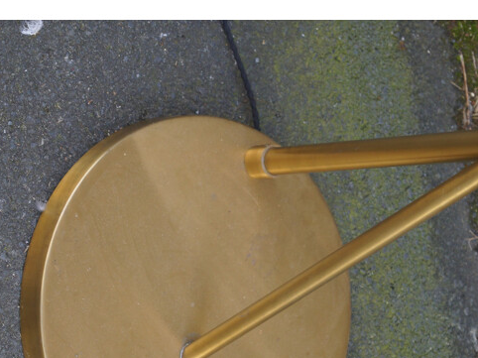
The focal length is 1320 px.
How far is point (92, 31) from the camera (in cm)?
87.2
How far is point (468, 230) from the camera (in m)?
1.078
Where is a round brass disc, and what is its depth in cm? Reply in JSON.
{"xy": [167, 292], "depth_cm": 85.5}
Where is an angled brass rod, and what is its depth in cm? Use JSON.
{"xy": [347, 258], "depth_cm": 77.2}
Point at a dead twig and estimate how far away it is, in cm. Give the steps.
Position in the image: (467, 97)
Endpoints: (461, 53), (469, 128)
Size in pixels = √((469 - 461)² + (128 - 53)²) = 75 px
Actual size ≈ 6.2 cm
Depth = focal length · actual size / size in pixels = 1320 · 6.2 / 75 = 109.1 cm
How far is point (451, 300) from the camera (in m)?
1.062
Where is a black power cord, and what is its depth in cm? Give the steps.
Position in the image: (241, 71)
Endpoints: (224, 19), (260, 131)
Size in pixels = √((260 - 224)² + (131 - 19)²) = 118 px
Actual size ≈ 8.3 cm
Depth = focal length · actual size / size in pixels = 1320 · 8.3 / 118 = 92.8 cm
